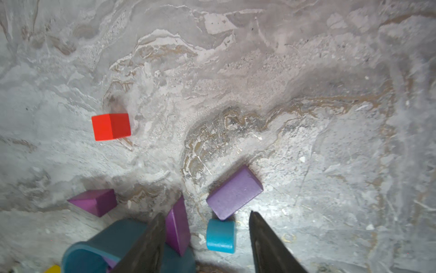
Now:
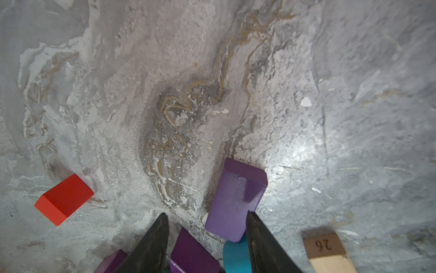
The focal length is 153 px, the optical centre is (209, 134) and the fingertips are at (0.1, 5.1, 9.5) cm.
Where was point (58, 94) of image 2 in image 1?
[163, 63]
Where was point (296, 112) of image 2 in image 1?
[295, 161]
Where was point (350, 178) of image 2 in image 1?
[305, 213]
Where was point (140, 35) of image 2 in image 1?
[240, 73]
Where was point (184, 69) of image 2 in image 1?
[252, 103]
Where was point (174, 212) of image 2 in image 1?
[184, 181]
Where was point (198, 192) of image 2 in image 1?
[212, 176]
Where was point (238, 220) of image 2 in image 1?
[231, 207]
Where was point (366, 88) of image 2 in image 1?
[331, 169]
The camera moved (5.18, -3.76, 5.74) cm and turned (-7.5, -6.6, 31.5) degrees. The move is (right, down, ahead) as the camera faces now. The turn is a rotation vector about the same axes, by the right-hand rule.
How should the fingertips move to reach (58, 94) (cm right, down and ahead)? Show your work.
Same point in image 1: (163, 63)
Lens distortion: small
Corrected for the turn = (163, 63) rotated by (7.5, 6.6, -31.5) degrees = (143, 73)
Disparity in x = 143 - 58 = 85 px
Pixels from centre = 143 - 209 = -66 px
Depth = (focal length × move right - pixels from centre × move ahead) / disparity = (153 × 5.18 - (-66) × 5.74) / 85 = (792.54 - (-378.84)) / 85 = 1171.38 / 85 = 13.8 cm
Right of the camera ≈ -13.6 cm
Down from the camera ≈ -3.3 cm
From the fingertips = (right, down, depth) - fingertips = (-13.6, -3.3, 13.8) - (0.1, 5.1, 9.5) = (-13.7, -8.4, 4.3) cm
If I closed now, would that point be between the fingertips? no
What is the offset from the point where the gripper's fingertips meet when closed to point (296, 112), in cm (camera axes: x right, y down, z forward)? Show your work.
Same point in image 1: (295, 161)
Lens distortion: small, but non-square pixels can throw off triangulation
Depth by eye ≈ 9.1 cm
Right of the camera = (x - centre x) × depth / focal length = (296 - 209) × 9.1 / 153 = 5.2 cm
Down from the camera = (y - centre y) × depth / focal length = (112 - 134) × 9.1 / 153 = -1.3 cm
From the fingertips = (right, down, depth) - fingertips = (5.2, -1.3, 9.1) - (0.1, 5.1, 9.5) = (5.1, -6.4, -0.4) cm
If I closed now, would that point be between the fingertips? no
